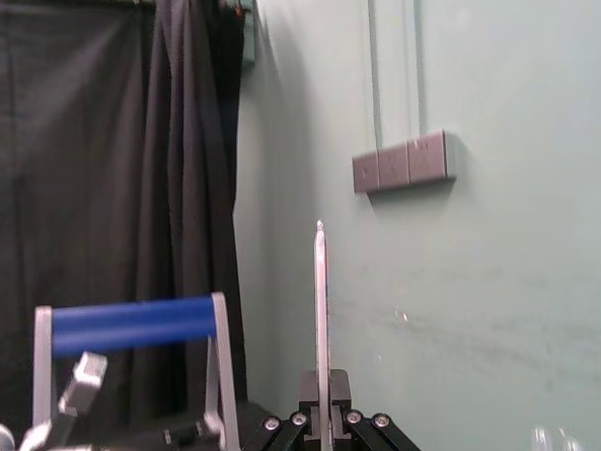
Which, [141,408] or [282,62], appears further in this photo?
[282,62]

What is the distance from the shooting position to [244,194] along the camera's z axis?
1547 millimetres

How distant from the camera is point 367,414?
0.989 meters

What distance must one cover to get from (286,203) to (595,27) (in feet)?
2.898

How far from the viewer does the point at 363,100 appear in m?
0.991

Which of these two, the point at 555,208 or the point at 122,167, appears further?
the point at 122,167

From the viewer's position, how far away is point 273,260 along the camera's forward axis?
4.515 ft

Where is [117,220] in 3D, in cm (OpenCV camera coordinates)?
(-58.1, -1.6, 125.9)

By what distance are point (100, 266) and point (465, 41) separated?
1.161m

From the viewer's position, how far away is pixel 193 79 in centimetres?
110.6

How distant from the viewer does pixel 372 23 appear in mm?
958

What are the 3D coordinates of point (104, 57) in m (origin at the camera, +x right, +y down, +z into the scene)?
(-0.627, -0.540, 1.285)

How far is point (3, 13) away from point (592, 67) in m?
1.526

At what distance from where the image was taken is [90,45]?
1.277m

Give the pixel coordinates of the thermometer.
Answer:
[320, 313]

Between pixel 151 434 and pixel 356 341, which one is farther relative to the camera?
pixel 356 341

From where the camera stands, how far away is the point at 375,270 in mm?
964

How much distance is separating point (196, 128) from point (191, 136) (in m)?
0.026
